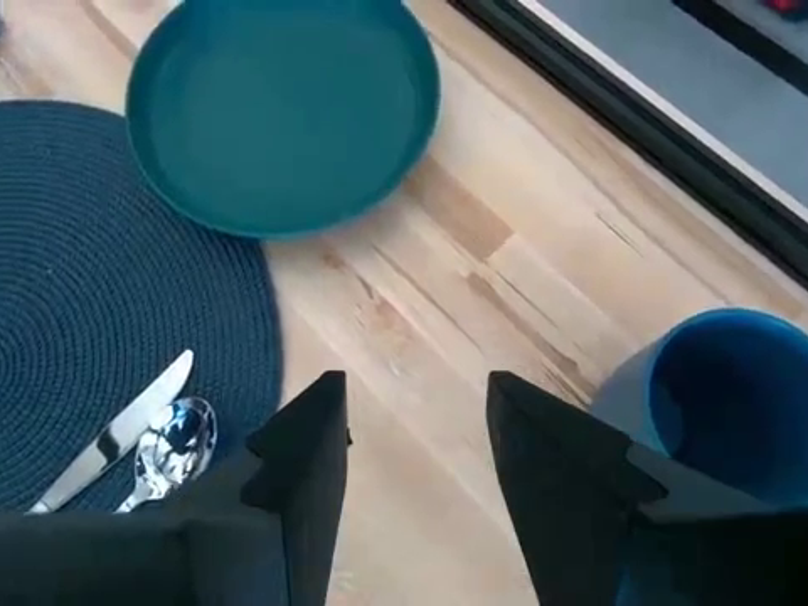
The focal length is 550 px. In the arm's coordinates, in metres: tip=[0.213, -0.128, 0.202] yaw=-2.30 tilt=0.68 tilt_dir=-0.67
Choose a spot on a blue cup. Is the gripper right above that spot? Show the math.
Blue cup: pixel (744, 404)
Spot straight below the gripper: (406, 457)
Error right in the image ≈ 0.166 m
Error up in the image ≈ 0.021 m
Image right, in the arm's axes = (cos(yaw), sin(yaw)) = (cos(-2.30), sin(-2.30)) = (-0.666, -0.746)
Image up, in the arm's axes = (-sin(yaw), cos(yaw)) = (0.746, -0.666)
Move = error right × image right + error up × image up = 0.166 × (-0.666, -0.746) + 0.021 × (0.746, -0.666) = (-0.095, -0.138) m
Target = tip + move = (0.213, -0.128) + (-0.095, -0.138) = (0.118, -0.266) m
Distance to move = √((-0.095)² + (-0.138)²) = 0.168 m
Lined up (within 0.02 m)? 0.168 ≥ 0.02, so no
